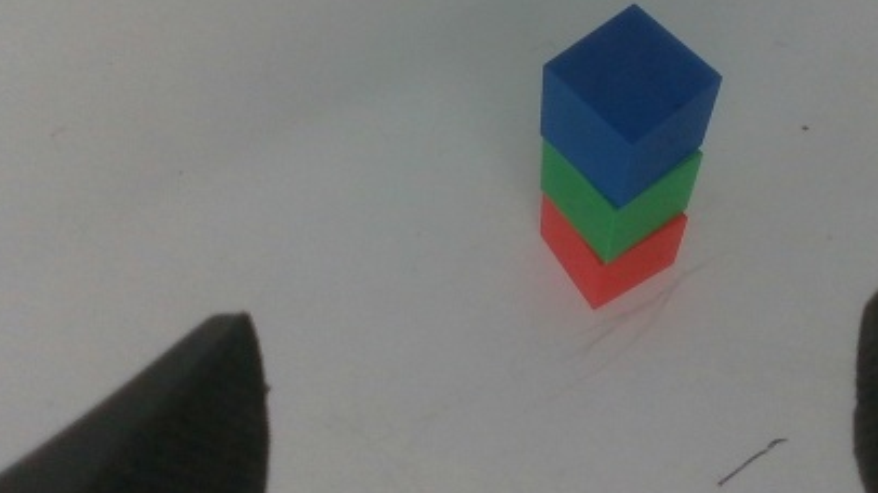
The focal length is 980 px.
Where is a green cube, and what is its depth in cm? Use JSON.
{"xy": [613, 228], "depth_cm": 41.5}
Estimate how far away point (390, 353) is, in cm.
48.1
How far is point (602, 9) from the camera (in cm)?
60.5
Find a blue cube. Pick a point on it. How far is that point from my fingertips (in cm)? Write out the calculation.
Where the fingertips would meet: at (579, 367), depth: about 11.9 cm
Blue cube: at (632, 87), depth: about 36.9 cm
Ahead = object depth - fingertip depth = 36.9 - 11.9 = 25.0 cm
Right of the fingertips: about 2.8 cm
Down from the fingertips: about -4.6 cm
Total distance = sqrt(ahead^2 + right^2 + down^2) = sqrt(25.0^2 + 2.8^2 + (-4.6)^2) = 25.6 cm
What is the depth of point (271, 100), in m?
0.567
